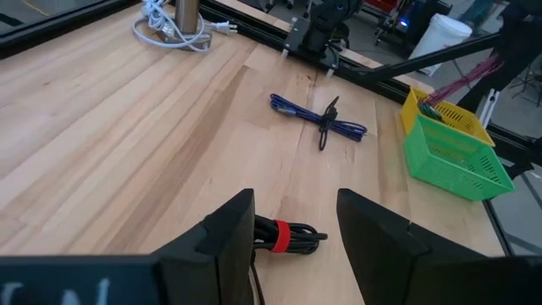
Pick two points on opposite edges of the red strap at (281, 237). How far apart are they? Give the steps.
Actual size ≈ 2.9 cm
Endpoints: (279, 252), (284, 221)
Size in the image = √((284 - 279)² + (252 - 221)²) = 31 px
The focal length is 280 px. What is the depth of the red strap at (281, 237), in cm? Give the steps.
Distance = focal length · actual size / size in the image = 280 · 2.9 / 31 = 26.2 cm
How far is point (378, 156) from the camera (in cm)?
45.4
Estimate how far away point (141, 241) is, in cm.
24.8
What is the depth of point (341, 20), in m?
0.531
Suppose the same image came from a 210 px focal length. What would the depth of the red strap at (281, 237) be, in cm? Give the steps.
Distance = focal length · actual size / size in the image = 210 · 2.9 / 31 = 19.6 cm
